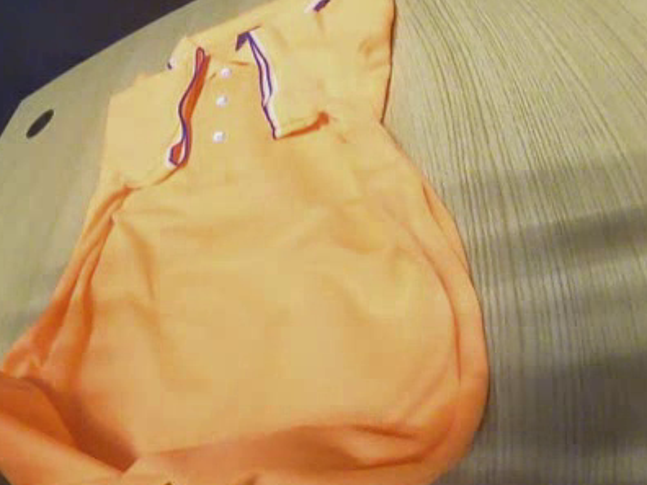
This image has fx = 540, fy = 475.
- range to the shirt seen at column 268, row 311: 24.7 cm
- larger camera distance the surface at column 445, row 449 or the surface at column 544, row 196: the surface at column 544, row 196
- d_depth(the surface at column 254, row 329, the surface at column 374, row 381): 4.1 cm
